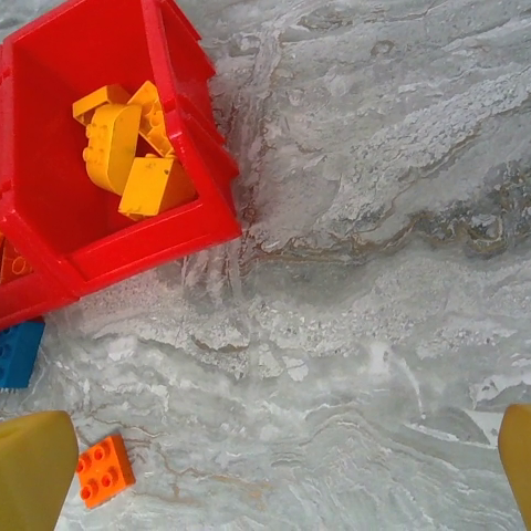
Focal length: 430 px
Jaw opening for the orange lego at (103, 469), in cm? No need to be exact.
3 cm
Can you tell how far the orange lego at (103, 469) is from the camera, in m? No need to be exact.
0.26 m
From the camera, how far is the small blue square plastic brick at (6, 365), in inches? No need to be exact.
12 in
